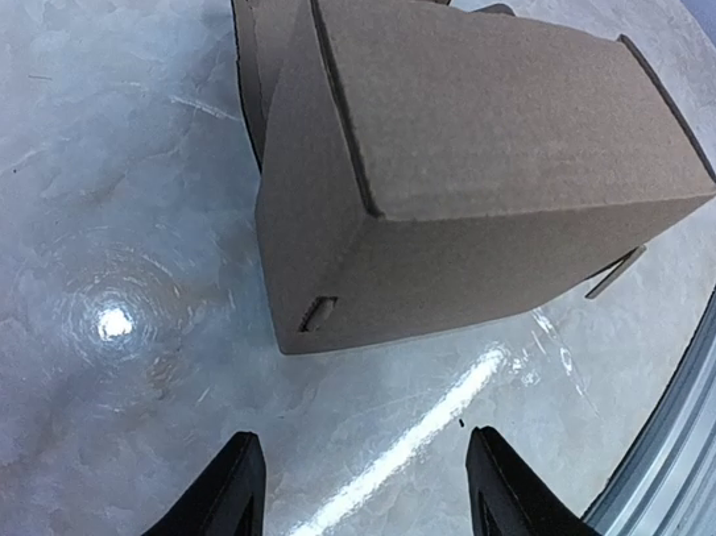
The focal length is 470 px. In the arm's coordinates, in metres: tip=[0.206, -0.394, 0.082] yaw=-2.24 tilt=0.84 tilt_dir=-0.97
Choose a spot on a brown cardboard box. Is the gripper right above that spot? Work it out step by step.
Brown cardboard box: at (464, 161)
Where the gripper would land: (302, 422)
Error right in the image ≈ 0.009 m
Error up in the image ≈ 0.054 m
Image right, in the arm's axes = (cos(yaw), sin(yaw)) = (cos(-2.24), sin(-2.24)) = (-0.620, -0.784)
Image up, in the arm's axes = (-sin(yaw), cos(yaw)) = (0.784, -0.620)
Move = error right · image right + error up · image up = 0.009 · (-0.620, -0.784) + 0.054 · (0.784, -0.620) = (0.037, -0.041) m
Target = tip + move = (0.206, -0.394) + (0.037, -0.041) = (0.243, -0.435) m
Length of the move = √(0.037² + (-0.041)²) = 0.055 m
Lined up (within 0.02 m)? 0.055 ≥ 0.02, so no
